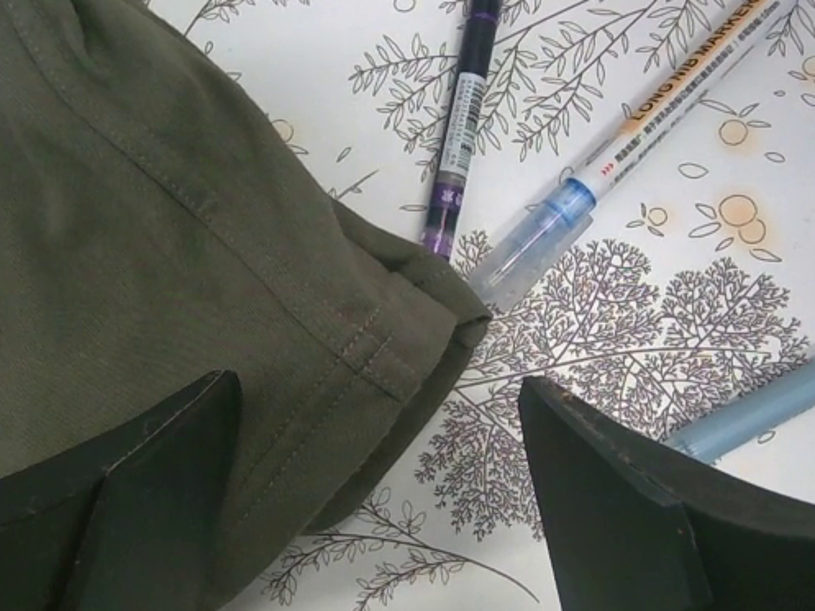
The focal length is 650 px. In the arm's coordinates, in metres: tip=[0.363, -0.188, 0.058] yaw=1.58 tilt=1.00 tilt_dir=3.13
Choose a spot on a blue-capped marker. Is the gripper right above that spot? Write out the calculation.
Blue-capped marker: at (558, 220)
Going straight down, the gripper lands at: (378, 389)
Gap right in the picture: about 0.050 m
Gap up in the picture: about 0.049 m
Picture right, in the arm's axes = (cos(yaw), sin(yaw)) = (cos(1.58), sin(1.58)) = (-0.009, 1.000)
Picture up, in the arm's axes = (-sin(yaw), cos(yaw)) = (-1.000, -0.009)
Move = gap right * picture right + gap up * picture up = 0.050 * (-0.009, 1.000) + 0.049 * (-1.000, -0.009) = (-0.049, 0.050) m
Target = tip + move = (0.363, -0.188) + (-0.049, 0.050) = (0.314, -0.138) m
Length of the move = sqrt((-0.049)^2 + 0.050^2) = 0.070 m
Lined up (within 0.02 m)? 0.070 >= 0.02, so no
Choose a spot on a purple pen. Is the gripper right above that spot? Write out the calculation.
Purple pen: at (474, 35)
Going straight down, the gripper lands at: (378, 389)
Gap right in the picture: about 0.027 m
Gap up in the picture: about 0.103 m
Picture right, in the arm's axes = (cos(yaw), sin(yaw)) = (cos(1.58), sin(1.58)) = (-0.009, 1.000)
Picture up, in the arm's axes = (-sin(yaw), cos(yaw)) = (-1.000, -0.009)
Move = gap right * picture right + gap up * picture up = 0.027 * (-0.009, 1.000) + 0.103 * (-1.000, -0.009) = (-0.103, 0.026) m
Target = tip + move = (0.363, -0.188) + (-0.103, 0.026) = (0.260, -0.162) m
Length of the move = sqrt((-0.103)^2 + 0.026^2) = 0.106 m
Lined up (within 0.02 m)? 0.106 >= 0.02, so no
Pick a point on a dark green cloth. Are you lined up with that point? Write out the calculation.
Dark green cloth: at (104, 233)
Going straight down, the gripper lands at: (378, 389)
Gap right in the picture: about -0.069 m
Gap up in the picture: about 0.039 m
Picture right, in the arm's axes = (cos(yaw), sin(yaw)) = (cos(1.58), sin(1.58)) = (-0.009, 1.000)
Picture up, in the arm's axes = (-sin(yaw), cos(yaw)) = (-1.000, -0.009)
Move = gap right * picture right + gap up * picture up = -0.069 * (-0.009, 1.000) + 0.039 * (-1.000, -0.009) = (-0.038, -0.069) m
Target = tip + move = (0.363, -0.188) + (-0.038, -0.069) = (0.325, -0.257) m
Length of the move = sqrt((-0.038)^2 + (-0.069)^2) = 0.079 m
Lined up (within 0.02 m)? 0.079 >= 0.02, so no
